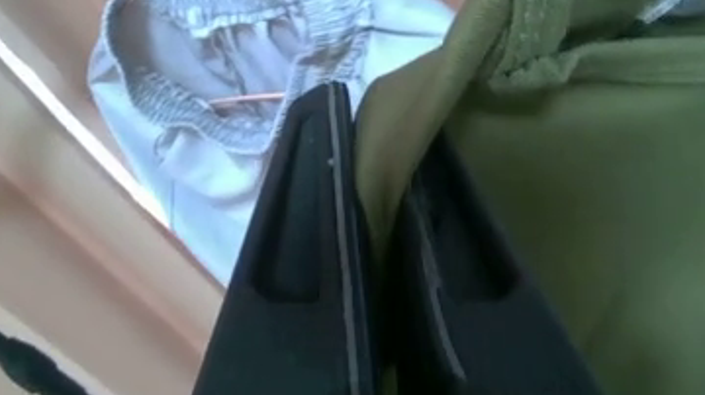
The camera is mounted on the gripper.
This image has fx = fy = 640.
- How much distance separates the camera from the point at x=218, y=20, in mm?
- 468 mm
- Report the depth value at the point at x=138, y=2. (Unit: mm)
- 469 mm
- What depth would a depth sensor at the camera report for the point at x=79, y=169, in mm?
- 698 mm
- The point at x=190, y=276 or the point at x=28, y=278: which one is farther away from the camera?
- the point at x=190, y=276
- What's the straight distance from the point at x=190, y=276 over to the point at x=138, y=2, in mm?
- 475 mm
